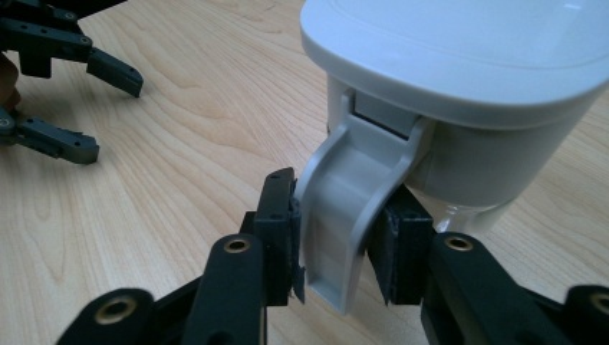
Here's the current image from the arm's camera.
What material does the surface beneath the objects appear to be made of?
Wood or wood-effect laminate
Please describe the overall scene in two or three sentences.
A black robotic gripper is closed around the pale grey handle of a container with a smooth, light-coloured top. The container is above a pale surface with a wood-grain pattern. Another set of black gripper fingers is visible at the upper left.
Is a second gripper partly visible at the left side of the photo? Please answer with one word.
Yes
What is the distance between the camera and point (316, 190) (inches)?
3.4 inches
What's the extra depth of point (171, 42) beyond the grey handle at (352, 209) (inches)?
9.0 inches
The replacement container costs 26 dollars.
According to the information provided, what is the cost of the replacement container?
26 dollars
